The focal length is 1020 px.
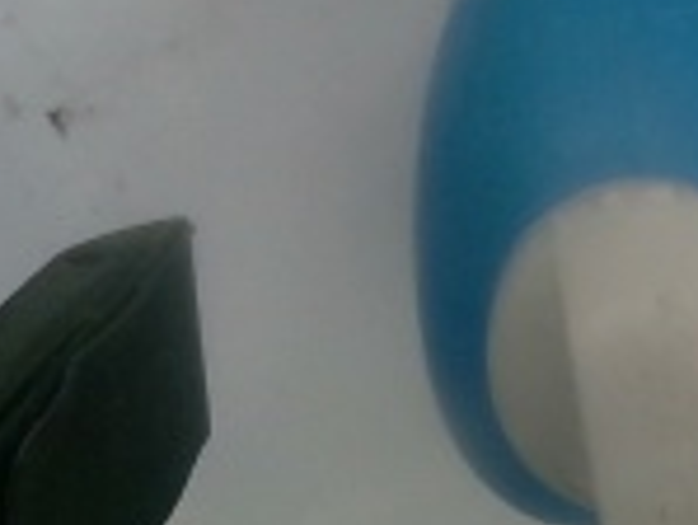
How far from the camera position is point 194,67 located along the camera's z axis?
0.946 ft

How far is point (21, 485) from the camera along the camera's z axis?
71 mm

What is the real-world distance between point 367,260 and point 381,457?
60 millimetres

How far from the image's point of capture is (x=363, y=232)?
0.955 ft

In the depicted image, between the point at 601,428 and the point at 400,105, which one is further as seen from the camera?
the point at 400,105

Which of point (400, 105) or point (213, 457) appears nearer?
point (400, 105)

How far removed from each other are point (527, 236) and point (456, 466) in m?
0.212

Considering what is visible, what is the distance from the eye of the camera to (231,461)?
31.3 centimetres

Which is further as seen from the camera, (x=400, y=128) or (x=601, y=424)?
(x=400, y=128)

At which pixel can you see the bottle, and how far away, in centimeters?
(625, 227), 9.4 centimeters

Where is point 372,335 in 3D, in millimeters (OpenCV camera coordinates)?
(8, 21, 298)

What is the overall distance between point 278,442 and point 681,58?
0.219m

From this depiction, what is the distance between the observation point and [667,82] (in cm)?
11.1

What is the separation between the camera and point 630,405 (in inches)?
3.50

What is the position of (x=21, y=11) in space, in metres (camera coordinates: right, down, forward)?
(-0.089, -0.070, 0.293)

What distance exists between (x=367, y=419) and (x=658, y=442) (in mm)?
218

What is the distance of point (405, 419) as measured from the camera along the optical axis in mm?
303

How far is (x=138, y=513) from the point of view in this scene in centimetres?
9.1
